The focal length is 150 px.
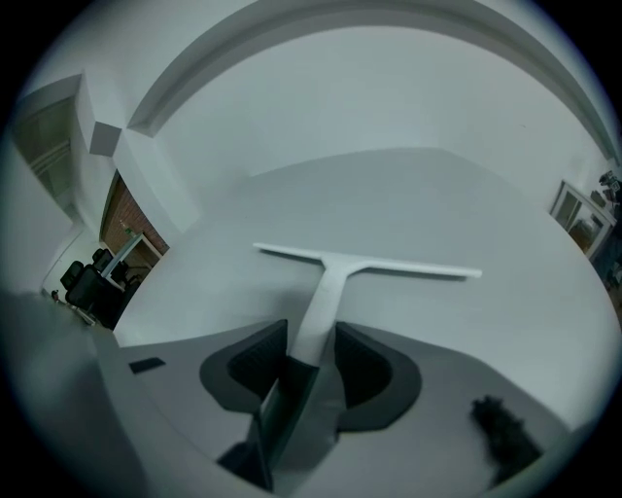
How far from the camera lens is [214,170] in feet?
2.380

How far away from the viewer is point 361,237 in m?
0.185

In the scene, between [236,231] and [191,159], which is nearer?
[236,231]

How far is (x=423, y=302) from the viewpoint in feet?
0.348

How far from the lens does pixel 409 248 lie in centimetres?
15.0

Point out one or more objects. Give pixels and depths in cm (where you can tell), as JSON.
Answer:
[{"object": "blade", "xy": [389, 266]}, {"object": "handle", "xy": [314, 331], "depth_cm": 10.0}]

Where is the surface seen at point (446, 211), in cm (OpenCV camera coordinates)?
(20.8, -5.3, 17.7)

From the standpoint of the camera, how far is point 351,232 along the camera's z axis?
0.198 metres

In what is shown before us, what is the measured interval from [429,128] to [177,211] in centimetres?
156.8

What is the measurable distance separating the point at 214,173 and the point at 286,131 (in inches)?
19.57

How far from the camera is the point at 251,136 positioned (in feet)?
1.956

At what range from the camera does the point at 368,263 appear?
0.470 feet

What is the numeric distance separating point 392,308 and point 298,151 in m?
0.736

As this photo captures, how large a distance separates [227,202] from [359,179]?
1.457ft

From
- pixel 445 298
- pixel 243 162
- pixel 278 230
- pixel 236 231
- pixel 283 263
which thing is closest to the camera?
pixel 445 298

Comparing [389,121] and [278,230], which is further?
[389,121]

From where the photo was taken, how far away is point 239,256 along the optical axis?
8.90 inches

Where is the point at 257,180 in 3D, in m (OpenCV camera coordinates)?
(-0.243, -0.298, 0.619)
